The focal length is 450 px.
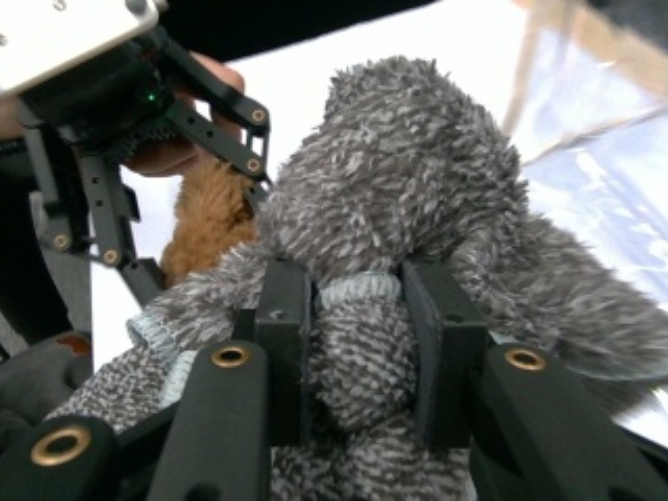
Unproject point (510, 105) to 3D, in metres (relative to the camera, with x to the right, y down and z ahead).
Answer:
(0.161, -0.133, 0.424)

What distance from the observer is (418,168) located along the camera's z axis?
9.7 cm

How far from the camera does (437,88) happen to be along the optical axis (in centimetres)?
10.2

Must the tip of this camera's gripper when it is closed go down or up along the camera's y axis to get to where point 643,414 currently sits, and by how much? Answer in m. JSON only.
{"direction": "down", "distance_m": 0.080}

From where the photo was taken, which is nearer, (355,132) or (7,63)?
(355,132)

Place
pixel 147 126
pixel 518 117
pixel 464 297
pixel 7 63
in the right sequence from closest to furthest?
pixel 464 297
pixel 7 63
pixel 147 126
pixel 518 117

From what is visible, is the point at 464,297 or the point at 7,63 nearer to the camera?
the point at 464,297

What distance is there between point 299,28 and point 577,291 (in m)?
0.541

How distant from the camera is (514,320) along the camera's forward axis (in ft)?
0.322

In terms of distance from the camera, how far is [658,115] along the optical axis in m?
0.399

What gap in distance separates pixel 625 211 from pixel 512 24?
0.919 feet

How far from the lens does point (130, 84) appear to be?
0.589ft

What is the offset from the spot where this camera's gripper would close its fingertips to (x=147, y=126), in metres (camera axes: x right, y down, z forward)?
(-0.083, -0.062, 0.078)

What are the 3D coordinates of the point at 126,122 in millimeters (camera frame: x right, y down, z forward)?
(-87, -54, 184)

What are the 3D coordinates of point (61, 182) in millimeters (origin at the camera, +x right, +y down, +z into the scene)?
(-114, -28, 182)

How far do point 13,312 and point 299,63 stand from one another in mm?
431

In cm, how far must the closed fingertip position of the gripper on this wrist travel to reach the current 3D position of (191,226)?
10.5

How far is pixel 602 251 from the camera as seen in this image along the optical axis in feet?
1.045

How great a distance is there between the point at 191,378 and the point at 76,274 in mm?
1350

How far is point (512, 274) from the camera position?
4.39 inches

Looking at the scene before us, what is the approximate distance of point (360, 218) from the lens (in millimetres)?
95

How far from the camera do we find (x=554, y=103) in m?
0.421

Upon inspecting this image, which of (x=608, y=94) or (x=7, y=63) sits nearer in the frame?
(x=7, y=63)

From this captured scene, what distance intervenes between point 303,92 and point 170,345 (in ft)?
1.349

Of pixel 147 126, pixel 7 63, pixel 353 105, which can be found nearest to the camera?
pixel 353 105

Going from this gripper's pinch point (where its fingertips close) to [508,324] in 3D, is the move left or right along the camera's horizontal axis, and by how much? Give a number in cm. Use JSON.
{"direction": "right", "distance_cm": 3.5}

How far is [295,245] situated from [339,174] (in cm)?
1.8
